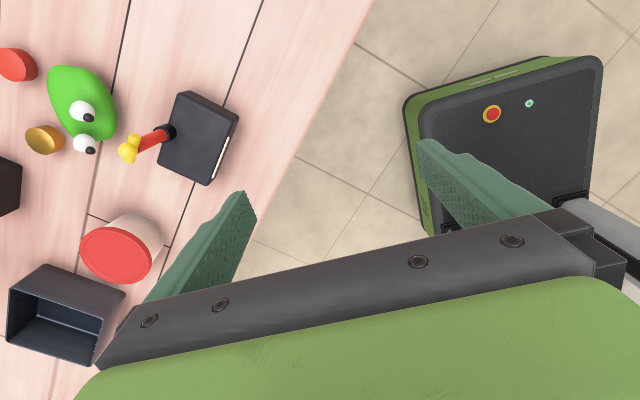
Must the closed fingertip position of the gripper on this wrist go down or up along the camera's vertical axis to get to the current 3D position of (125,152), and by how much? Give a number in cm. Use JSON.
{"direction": "up", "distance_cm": 3.4}

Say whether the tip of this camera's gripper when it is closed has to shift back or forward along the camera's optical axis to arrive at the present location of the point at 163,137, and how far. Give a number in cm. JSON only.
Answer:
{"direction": "forward", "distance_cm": 13.8}

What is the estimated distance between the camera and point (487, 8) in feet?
3.003

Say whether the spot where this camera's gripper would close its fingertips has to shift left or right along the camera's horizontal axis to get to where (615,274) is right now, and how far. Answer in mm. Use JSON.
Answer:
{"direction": "right", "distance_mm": 60}

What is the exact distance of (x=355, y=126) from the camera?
1.085m

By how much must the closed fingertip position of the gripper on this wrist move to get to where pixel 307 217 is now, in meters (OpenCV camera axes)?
(-0.062, 0.088, 1.076)

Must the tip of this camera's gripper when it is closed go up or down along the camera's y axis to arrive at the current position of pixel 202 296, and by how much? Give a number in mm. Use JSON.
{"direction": "down", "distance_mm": 37}

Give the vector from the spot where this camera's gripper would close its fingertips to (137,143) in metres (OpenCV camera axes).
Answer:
(-0.183, -0.044, 0.091)

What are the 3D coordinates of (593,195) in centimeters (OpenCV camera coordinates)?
(113.9, -1.9, 119.3)

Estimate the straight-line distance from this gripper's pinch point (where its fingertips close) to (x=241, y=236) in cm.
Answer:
6.4

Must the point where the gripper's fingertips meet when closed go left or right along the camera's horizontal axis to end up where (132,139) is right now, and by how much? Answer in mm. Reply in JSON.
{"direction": "left", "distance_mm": 185}

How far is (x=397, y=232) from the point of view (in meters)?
1.287

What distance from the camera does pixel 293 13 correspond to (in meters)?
0.321

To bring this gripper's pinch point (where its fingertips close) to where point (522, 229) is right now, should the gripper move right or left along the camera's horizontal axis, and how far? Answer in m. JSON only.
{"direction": "right", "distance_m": 0.039}

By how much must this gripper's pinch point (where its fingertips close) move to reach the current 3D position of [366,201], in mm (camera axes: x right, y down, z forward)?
(191, 17, 1037)

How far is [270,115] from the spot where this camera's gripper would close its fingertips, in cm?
22.1

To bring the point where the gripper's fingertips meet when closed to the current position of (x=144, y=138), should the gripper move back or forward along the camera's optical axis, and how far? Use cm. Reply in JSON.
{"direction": "forward", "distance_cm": 10.8}

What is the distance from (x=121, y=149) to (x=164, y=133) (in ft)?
0.217

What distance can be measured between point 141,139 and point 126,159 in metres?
0.025
